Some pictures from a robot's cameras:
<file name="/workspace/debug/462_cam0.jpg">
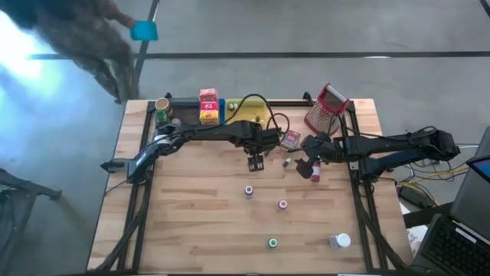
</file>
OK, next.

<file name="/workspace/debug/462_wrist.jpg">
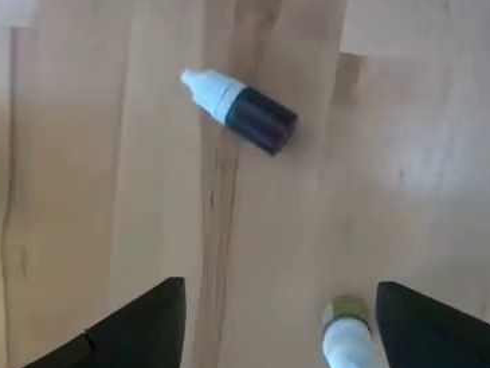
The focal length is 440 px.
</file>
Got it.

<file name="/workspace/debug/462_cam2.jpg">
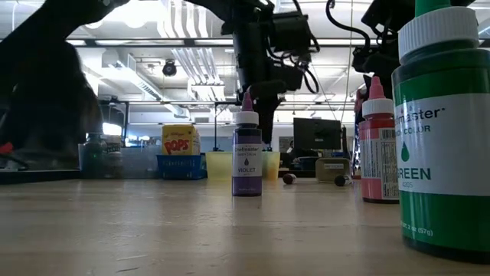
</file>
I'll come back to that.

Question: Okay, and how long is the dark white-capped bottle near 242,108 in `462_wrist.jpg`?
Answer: 0.050 m

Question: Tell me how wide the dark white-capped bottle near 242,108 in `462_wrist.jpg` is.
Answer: 0.018 m

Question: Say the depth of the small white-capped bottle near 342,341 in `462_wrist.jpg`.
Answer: 0.151 m

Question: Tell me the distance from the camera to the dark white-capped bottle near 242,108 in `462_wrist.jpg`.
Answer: 0.165 m

